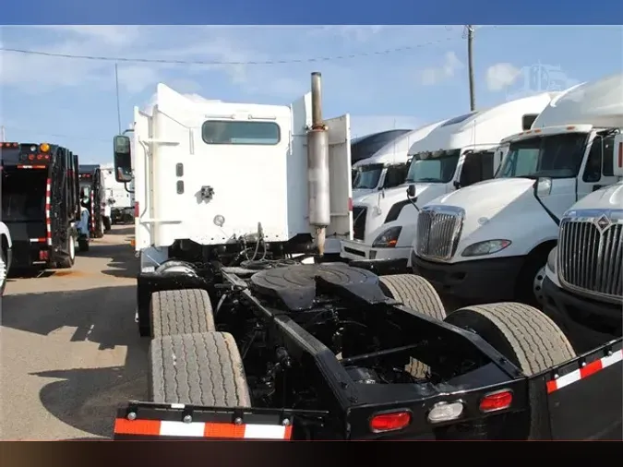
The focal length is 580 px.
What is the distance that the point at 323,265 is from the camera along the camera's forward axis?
16.0 feet

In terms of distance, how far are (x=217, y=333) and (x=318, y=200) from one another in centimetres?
376

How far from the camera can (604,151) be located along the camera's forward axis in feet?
21.8

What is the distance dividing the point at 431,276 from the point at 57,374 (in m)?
4.12

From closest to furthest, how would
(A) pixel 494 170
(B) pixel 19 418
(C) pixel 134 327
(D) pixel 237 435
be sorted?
(D) pixel 237 435
(B) pixel 19 418
(C) pixel 134 327
(A) pixel 494 170

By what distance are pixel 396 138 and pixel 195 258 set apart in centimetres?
998

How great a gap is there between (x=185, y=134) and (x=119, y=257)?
9958 millimetres

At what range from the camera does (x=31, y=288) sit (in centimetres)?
1039

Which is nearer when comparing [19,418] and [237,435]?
[237,435]

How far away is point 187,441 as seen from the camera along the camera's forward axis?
7.89 feet

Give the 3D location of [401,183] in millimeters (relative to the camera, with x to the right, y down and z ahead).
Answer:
(1981, -1113, 12867)

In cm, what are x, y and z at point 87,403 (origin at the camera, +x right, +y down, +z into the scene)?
(-177, 134, 459)

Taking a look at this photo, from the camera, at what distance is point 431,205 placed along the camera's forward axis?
737 centimetres

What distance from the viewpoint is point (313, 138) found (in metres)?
6.84

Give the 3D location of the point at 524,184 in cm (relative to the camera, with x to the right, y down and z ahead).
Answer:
(254, -59, 693)

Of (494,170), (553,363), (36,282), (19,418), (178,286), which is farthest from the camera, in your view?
(36,282)

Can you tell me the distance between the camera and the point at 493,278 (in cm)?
636

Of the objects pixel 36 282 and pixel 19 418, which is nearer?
pixel 19 418

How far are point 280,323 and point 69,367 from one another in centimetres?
302

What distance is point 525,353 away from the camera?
3.19 metres

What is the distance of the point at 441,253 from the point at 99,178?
18.6m

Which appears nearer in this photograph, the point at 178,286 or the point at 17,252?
the point at 178,286

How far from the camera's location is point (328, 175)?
6941 millimetres
